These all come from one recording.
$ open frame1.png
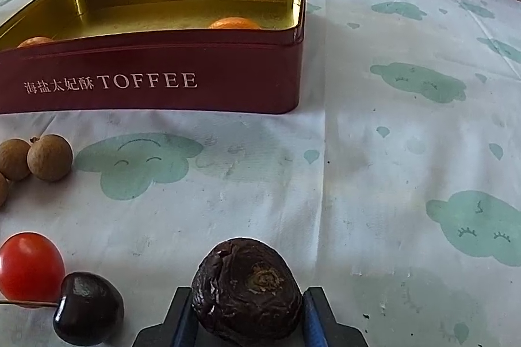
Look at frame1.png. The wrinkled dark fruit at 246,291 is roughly three centimetres across.
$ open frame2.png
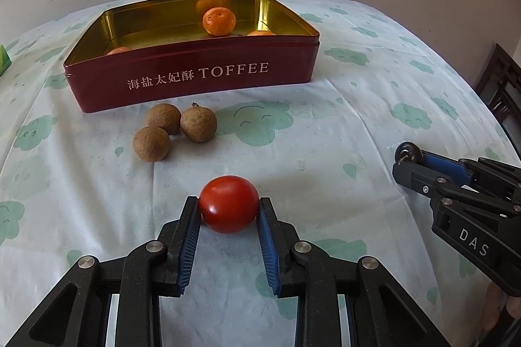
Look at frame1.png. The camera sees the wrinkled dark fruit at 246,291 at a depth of eleven centimetres.
